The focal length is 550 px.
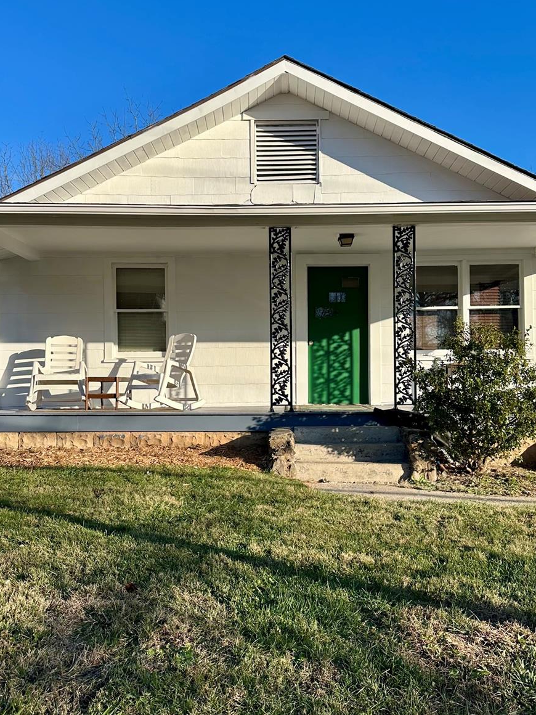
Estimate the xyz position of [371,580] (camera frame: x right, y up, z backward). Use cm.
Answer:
(58, -126, -307)

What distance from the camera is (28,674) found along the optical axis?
2.21 metres

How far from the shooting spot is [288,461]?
20.4 feet

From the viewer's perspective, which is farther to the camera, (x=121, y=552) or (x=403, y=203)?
(x=403, y=203)

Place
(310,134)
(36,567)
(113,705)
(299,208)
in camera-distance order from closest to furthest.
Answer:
(113,705) → (36,567) → (299,208) → (310,134)

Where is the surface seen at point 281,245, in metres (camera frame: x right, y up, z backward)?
(0.19, 1.57, -7.64)

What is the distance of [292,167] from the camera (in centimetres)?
898

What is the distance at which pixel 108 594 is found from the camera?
2873 millimetres

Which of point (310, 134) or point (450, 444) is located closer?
point (450, 444)

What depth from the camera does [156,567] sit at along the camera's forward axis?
3.24 meters

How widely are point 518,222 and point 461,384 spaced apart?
2.85 metres

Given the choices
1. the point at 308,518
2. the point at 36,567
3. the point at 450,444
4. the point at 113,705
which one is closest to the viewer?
the point at 113,705

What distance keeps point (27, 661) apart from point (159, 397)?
561 centimetres

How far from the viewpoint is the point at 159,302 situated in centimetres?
959

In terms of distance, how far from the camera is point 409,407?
7.93m

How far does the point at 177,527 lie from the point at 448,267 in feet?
23.9

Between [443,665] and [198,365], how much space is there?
297 inches

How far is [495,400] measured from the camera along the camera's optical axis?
19.8ft

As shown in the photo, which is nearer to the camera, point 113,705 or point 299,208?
point 113,705

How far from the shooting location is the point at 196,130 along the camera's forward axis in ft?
29.2

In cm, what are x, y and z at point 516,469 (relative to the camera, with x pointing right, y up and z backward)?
(311, -140, -674)

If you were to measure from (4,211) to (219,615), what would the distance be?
6561mm

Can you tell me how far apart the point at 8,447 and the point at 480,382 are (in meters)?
6.22
